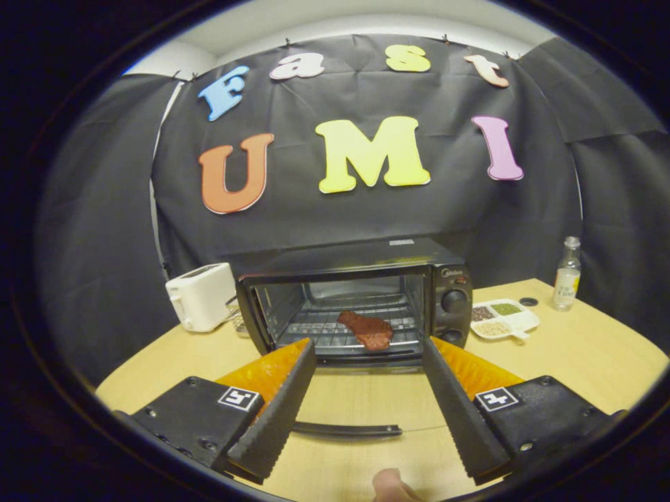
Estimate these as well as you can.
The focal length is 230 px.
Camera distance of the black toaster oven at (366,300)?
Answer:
492 mm
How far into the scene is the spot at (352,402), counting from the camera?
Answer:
235 mm
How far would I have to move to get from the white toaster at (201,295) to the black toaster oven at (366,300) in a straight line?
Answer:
418 mm
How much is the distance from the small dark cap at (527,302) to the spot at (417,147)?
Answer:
624 mm
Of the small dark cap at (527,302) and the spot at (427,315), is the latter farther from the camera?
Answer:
no
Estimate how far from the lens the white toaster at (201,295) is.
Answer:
489 mm
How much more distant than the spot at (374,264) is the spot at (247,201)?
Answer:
421 mm
